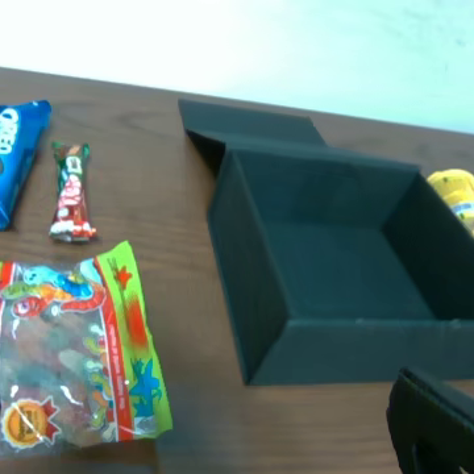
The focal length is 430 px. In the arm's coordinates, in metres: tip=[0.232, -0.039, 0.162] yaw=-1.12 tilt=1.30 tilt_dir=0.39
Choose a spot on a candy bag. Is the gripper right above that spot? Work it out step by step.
Candy bag: at (42, 321)
Spot straight below the gripper: below the picture
Gap right in the picture: about -0.061 m
Gap up in the picture: about 0.116 m
Picture right, in the arm's axes = (cos(yaw), sin(yaw)) = (cos(-1.12), sin(-1.12)) = (0.436, -0.900)
Picture up, in the arm's axes = (-sin(yaw), cos(yaw)) = (0.900, 0.436)
Move = gap right * picture right + gap up * picture up = -0.061 * (0.436, -0.900) + 0.116 * (0.900, 0.436) = (0.078, 0.105) m
New position = tip + move = (0.232, -0.039) + (0.078, 0.105) = (0.310, 0.066) m
Distance to move = sqrt(0.078^2 + 0.105^2) = 0.131 m
Lined up (within 0.02 m)? 0.131 >= 0.02, so no
